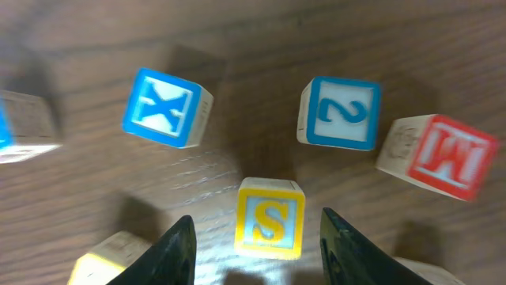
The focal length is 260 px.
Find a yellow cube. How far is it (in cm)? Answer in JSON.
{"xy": [113, 256], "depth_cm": 12.3}
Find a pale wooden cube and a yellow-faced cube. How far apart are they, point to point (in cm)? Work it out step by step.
Pale wooden cube: pixel (28, 138), depth ≈ 13.0 cm
Yellow-faced cube: pixel (271, 201), depth ≈ 11.0 cm
Offset in the image plane ≈ 12.6 cm
Depth offset = 13.0 - 11.0 = 2.0 cm
Straight-line distance = √(offset in the image plane² + depth offset²) = √(12.6² + 2.0²) = 12.8 cm
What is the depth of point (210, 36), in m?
0.15
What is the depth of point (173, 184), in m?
0.15
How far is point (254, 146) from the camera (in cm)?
14.5
